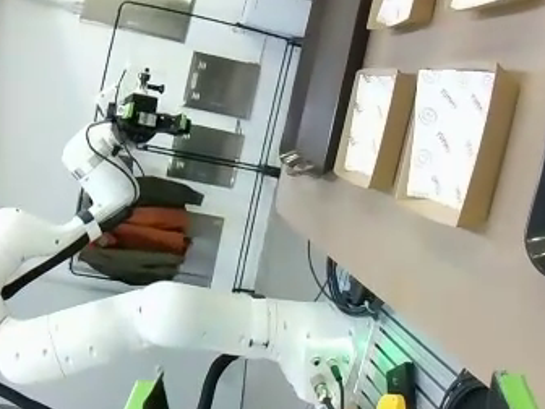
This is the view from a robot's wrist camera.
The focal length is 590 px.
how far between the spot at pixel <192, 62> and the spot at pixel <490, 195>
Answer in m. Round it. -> 4.0 m
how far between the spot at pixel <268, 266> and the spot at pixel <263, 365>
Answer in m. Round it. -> 0.7 m
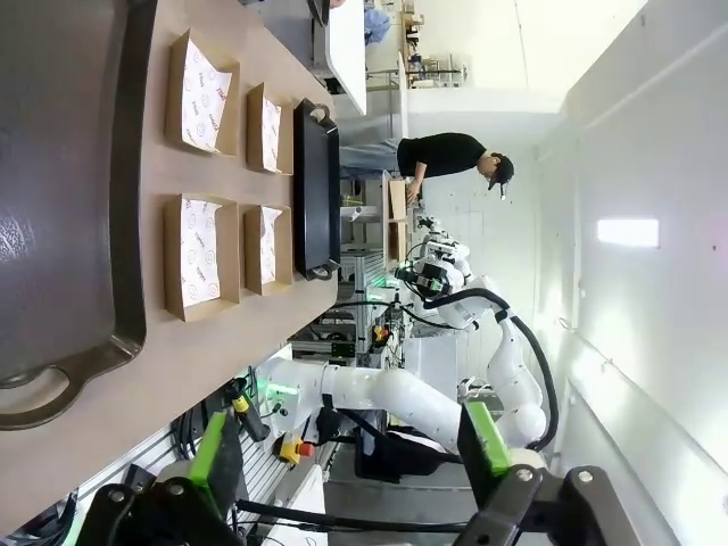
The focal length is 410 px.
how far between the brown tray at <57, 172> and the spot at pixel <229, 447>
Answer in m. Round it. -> 0.3 m
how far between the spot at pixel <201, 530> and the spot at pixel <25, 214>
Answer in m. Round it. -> 0.3 m
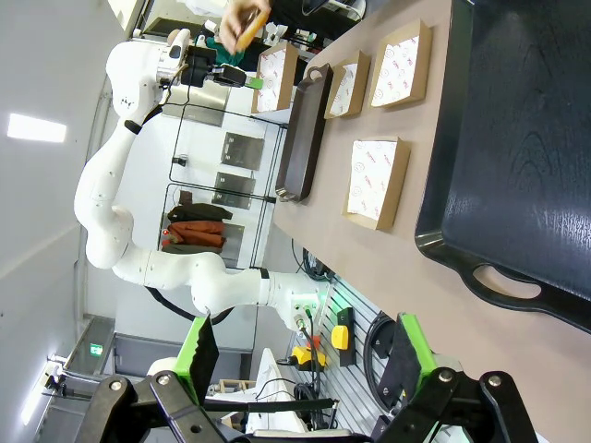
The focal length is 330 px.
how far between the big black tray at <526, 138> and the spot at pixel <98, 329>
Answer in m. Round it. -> 5.1 m
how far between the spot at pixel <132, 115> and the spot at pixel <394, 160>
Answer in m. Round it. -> 0.5 m
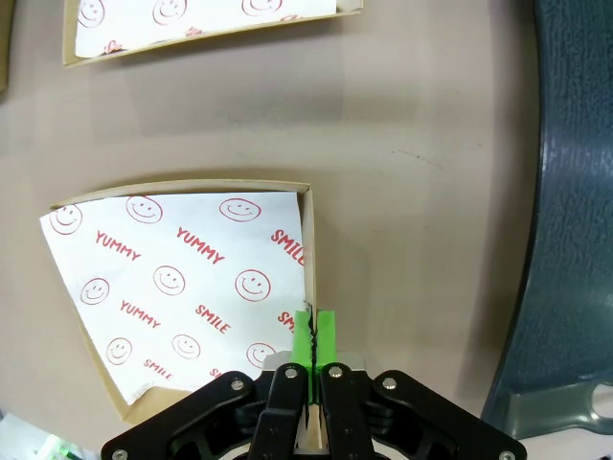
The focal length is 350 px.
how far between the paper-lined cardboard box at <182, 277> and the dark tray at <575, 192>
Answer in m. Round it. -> 0.2 m
